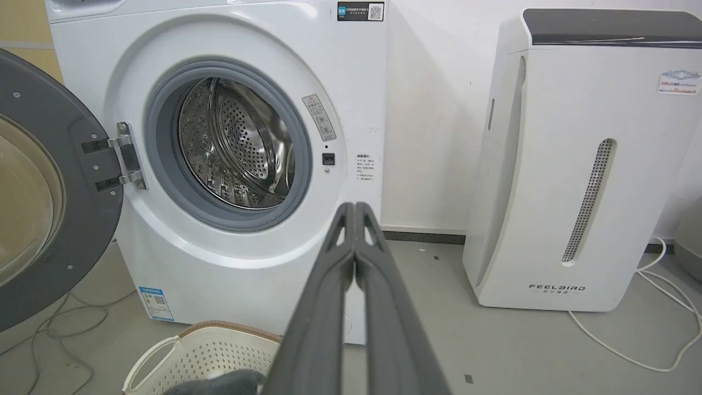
Along the camera's viewing axis, point (x=533, y=354) is 25.1 inches out.
The estimated depth of point (x=129, y=126) from the camera is 20.2 inches.
Checking point (x=109, y=137) against point (x=635, y=334), the farther from the camera turns out to be point (x=635, y=334).
Relative to the camera, point (x=233, y=316) sits at a depth of 25.7 inches.
The range offset of point (x=173, y=215) beyond point (x=315, y=60) is 6.7 inches.
Measured point to point, point (x=129, y=126) and point (x=173, y=215) are 7.7 inches apart.
